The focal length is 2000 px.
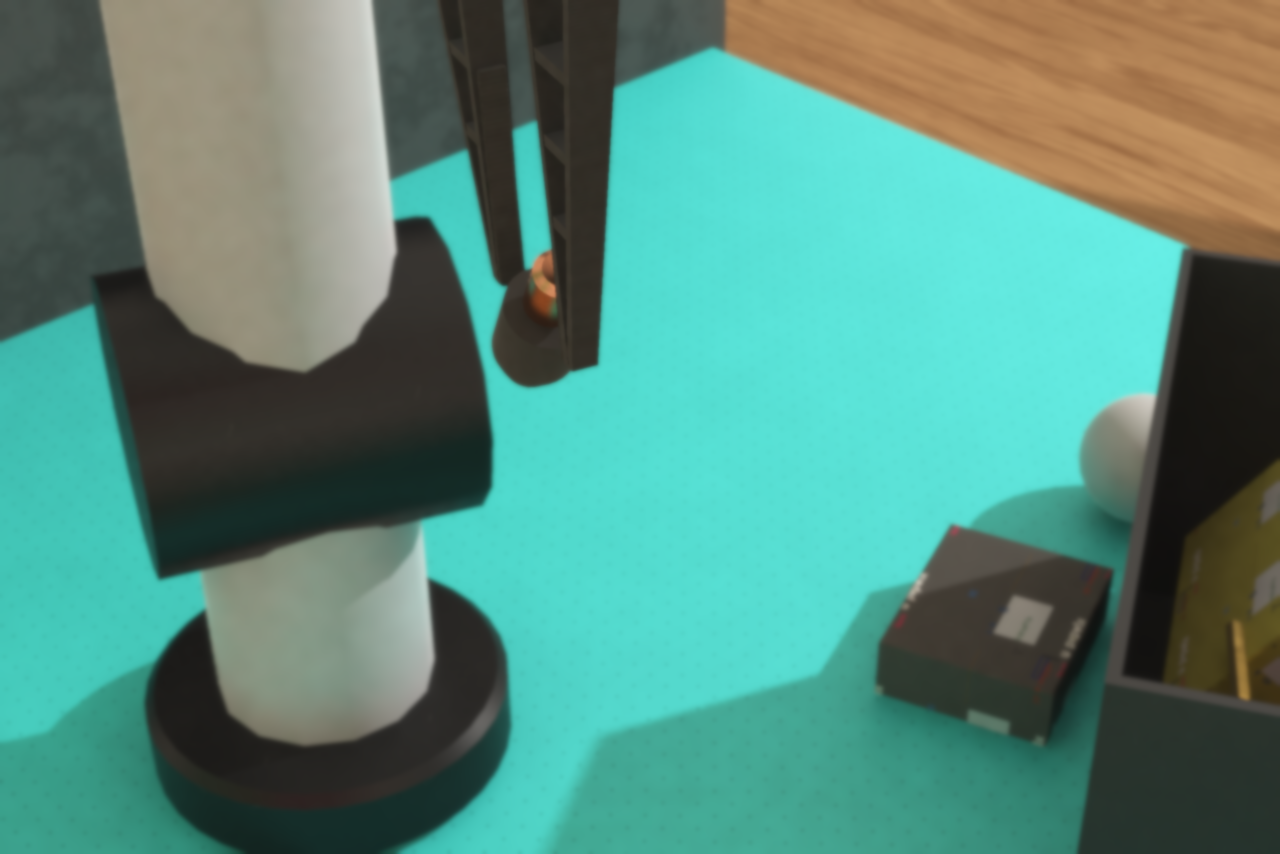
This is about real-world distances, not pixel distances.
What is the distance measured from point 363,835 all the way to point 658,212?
51.0 cm

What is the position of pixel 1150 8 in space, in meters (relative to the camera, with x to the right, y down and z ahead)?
(0.777, -0.637, 3.050)

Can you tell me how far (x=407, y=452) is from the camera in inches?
26.42

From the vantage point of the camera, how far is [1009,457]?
3.123 feet

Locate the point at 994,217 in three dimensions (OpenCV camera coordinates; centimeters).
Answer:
(20.2, -12.0, 114.4)

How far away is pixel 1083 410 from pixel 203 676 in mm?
451

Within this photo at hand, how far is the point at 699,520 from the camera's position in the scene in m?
0.914

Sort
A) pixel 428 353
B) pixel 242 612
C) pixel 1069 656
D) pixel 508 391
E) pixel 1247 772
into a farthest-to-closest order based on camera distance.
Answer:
pixel 508 391 → pixel 1069 656 → pixel 242 612 → pixel 428 353 → pixel 1247 772

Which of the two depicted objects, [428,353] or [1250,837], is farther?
[428,353]

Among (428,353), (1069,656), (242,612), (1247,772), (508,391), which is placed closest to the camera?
(1247,772)

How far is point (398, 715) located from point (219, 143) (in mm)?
247

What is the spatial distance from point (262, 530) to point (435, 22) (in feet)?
1.828

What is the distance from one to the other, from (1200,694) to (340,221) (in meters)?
0.299

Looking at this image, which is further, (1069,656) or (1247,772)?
(1069,656)

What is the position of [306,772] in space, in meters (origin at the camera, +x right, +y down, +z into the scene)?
(-0.122, 0.127, 0.735)

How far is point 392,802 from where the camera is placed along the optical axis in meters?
0.733

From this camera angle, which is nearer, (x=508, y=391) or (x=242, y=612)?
(x=242, y=612)

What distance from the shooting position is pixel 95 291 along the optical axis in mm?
676

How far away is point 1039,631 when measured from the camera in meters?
0.805

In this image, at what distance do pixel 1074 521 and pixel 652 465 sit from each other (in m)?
0.197

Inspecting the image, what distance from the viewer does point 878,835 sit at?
2.473ft

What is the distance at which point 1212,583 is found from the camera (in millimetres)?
735

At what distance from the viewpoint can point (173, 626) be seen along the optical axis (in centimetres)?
85.6
